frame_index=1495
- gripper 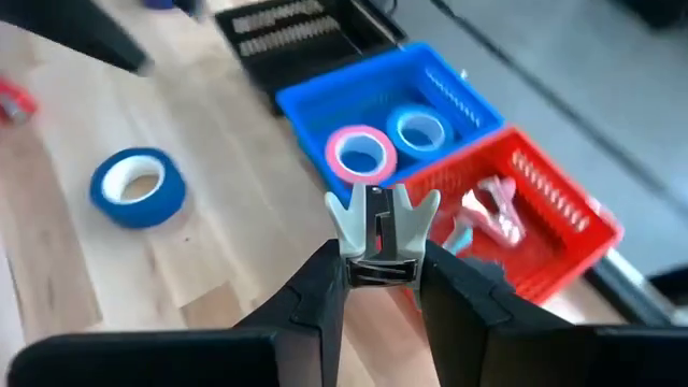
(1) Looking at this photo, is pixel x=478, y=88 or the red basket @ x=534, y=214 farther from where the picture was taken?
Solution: It's pixel x=478, y=88.
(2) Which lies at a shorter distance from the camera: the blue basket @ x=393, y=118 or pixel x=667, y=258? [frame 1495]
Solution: The blue basket @ x=393, y=118 is nearer.
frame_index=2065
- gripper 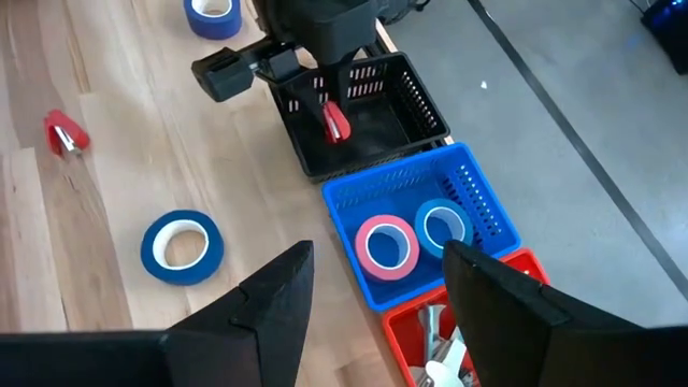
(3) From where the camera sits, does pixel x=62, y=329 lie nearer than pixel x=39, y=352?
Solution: nope
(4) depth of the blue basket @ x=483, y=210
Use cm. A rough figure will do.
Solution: It's 34 centimetres away.
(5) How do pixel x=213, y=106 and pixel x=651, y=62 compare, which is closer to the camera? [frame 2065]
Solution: pixel x=213, y=106
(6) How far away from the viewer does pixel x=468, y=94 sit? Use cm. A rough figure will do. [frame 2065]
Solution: 161 centimetres.
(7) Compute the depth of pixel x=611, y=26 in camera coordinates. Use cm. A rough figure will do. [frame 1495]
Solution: 196 centimetres from the camera.
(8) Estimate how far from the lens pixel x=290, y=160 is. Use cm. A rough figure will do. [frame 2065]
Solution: Pixel x=290, y=160 sits about 36 centimetres away.
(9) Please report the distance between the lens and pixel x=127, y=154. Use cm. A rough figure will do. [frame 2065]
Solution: It's 33 centimetres away.
